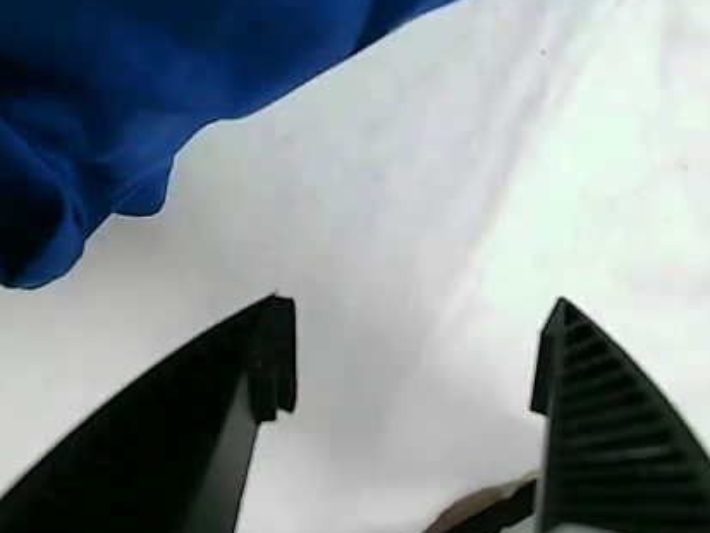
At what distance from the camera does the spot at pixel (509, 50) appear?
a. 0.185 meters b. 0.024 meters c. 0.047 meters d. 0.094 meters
a. 0.185 meters
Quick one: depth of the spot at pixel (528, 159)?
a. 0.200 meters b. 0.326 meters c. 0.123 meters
a. 0.200 meters
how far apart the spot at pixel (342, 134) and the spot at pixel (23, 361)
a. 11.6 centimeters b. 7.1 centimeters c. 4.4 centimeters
a. 11.6 centimeters
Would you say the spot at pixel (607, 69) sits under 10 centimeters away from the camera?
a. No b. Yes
a. No
